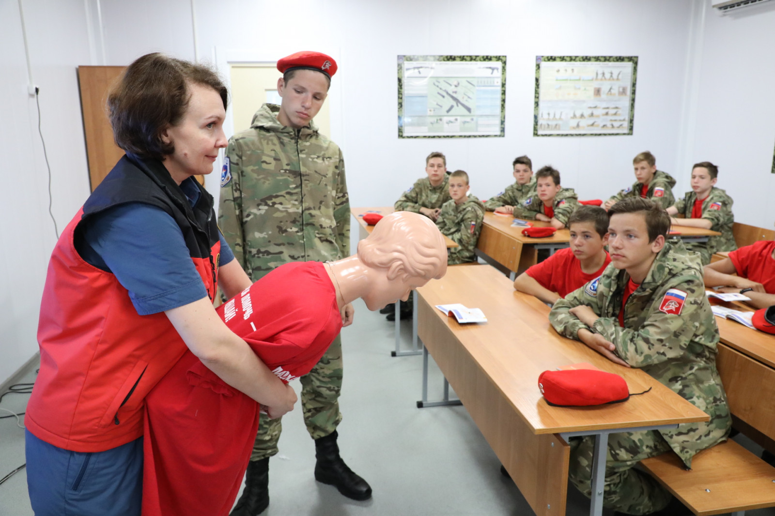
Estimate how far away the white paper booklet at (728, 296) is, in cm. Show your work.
Edge pixels: (706, 295), (750, 298)
True size ≈ 21.9 cm
Size in pixels = √((750 - 706)² + (298 - 295)²) = 44 px
Focal length ≈ 520 px
Depth = focal length × true size / size in pixels = 520 × 21.9 / 44 = 258.8 cm
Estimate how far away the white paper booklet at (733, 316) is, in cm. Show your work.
Edge pixels: (711, 306), (751, 320)
True size ≈ 19.3 cm
Size in pixels = √((751 - 711)² + (320 - 306)²) = 42 px
Depth = focal length × true size / size in pixels = 520 × 19.3 / 42 = 239.0 cm
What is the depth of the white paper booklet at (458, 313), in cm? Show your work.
Edge pixels: (436, 305), (486, 321)
True size ≈ 23.6 cm
Size in pixels = √((486 - 436)² + (321 - 305)²) = 52 px
Depth = focal length × true size / size in pixels = 520 × 23.6 / 52 = 236.0 cm
